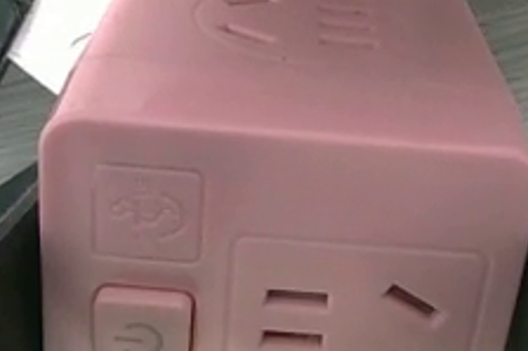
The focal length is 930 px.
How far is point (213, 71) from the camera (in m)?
0.116
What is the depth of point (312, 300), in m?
0.112
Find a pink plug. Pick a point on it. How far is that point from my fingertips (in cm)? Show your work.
Where the fingertips would meet: at (280, 181), depth: about 14.9 cm
Pink plug: at (291, 177), depth: about 10.6 cm
Forward = object depth - fingertip depth = 10.6 - 14.9 = -4.3 cm
Right of the fingertips: about 0.2 cm
Down from the fingertips: about -0.6 cm
Total distance = sqrt(forward^2 + right^2 + down^2) = sqrt((-4.3)^2 + 0.2^2 + (-0.6)^2) = 4.3 cm
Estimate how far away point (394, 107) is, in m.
0.113
